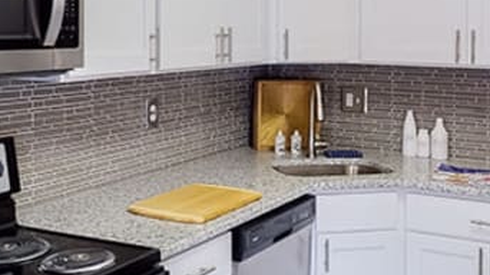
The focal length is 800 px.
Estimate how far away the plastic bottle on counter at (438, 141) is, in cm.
376.2
